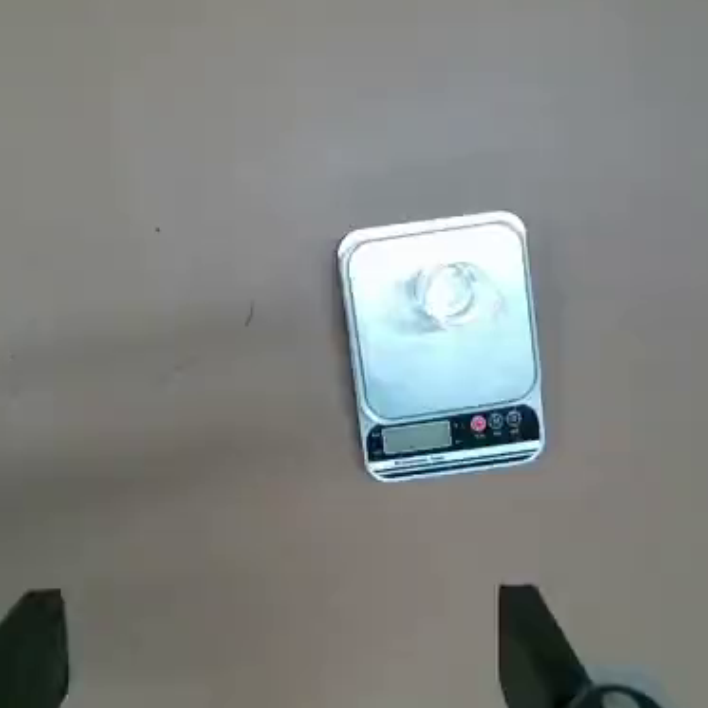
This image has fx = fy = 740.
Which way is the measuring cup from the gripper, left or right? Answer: Right.
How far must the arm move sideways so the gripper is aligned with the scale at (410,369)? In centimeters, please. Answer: 7.1 centimeters right.
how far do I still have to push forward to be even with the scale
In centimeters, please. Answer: 41.7 centimeters.
